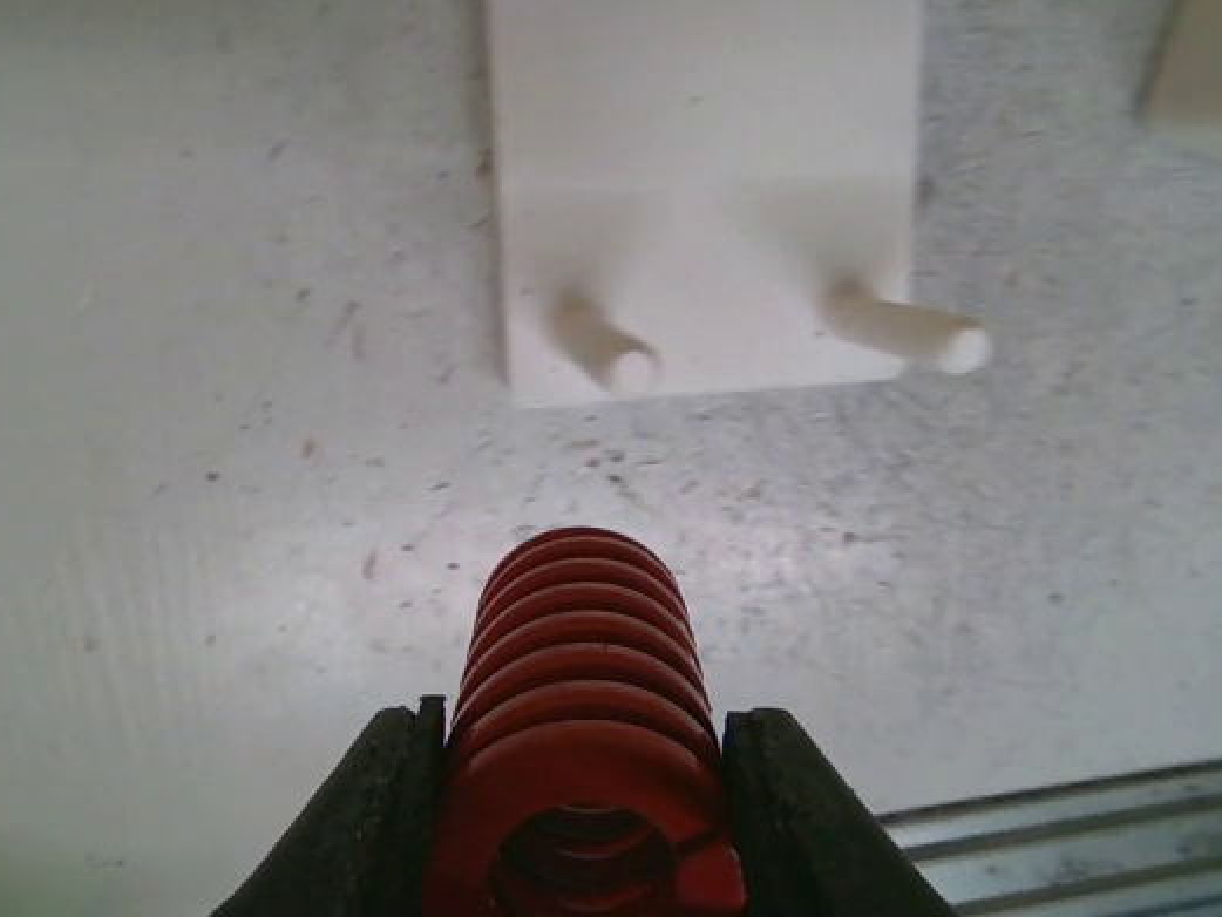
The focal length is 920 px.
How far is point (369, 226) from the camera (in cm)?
24.6
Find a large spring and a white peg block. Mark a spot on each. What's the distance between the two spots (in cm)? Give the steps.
Large spring: pixel (578, 756), depth ≈ 8.0 cm
White peg block: pixel (702, 127), depth ≈ 24.5 cm
Offset across the image ≈ 11.6 cm
Depth offset = 24.5 - 8.0 = 16.5 cm
Distance = sqrt(offset across the image^2 + depth offset^2) = sqrt(11.6^2 + 16.5^2) = 20.2 cm
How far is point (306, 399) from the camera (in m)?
0.254
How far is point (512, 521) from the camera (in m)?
0.275
